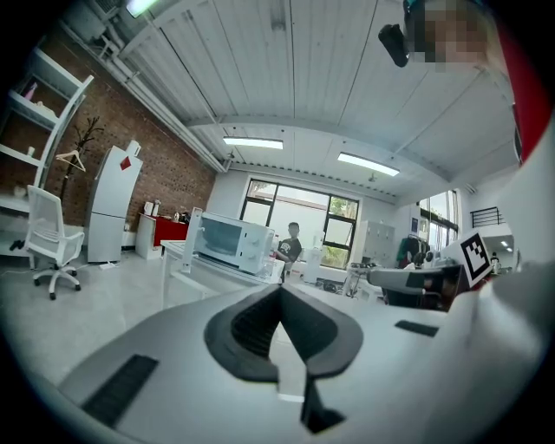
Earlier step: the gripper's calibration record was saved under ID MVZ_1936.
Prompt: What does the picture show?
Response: A fisheye view past a dark gripper shows a bright room with a microwave, a white fridge, an office chair, shelves and a person near a large window.

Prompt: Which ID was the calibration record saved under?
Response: MVZ_1936

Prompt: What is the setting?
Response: A bright indoor workspace with a brick wall

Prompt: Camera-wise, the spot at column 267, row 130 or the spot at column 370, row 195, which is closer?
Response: the spot at column 267, row 130

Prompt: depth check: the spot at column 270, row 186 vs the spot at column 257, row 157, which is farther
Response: the spot at column 270, row 186

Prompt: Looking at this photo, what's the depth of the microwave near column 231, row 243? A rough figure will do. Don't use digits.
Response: sixty-nine centimetres

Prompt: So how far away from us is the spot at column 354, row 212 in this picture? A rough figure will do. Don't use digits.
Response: three hundred sixty-one centimetres

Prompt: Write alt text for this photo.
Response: Wide-angle gripper view of a bright indoor space with a brick wall, white furniture and large windows.

